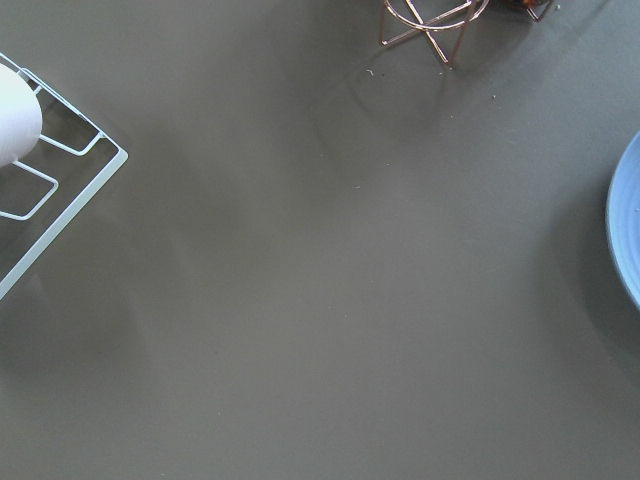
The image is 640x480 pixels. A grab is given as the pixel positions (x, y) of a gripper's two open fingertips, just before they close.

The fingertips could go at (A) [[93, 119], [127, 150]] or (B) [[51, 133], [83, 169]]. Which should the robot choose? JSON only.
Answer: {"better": "B", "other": "slips"}

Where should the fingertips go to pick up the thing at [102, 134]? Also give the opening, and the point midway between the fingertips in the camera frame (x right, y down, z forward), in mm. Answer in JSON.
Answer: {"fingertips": [[58, 179], [90, 130]], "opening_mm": 49, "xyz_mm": [-205, -73, 388]}

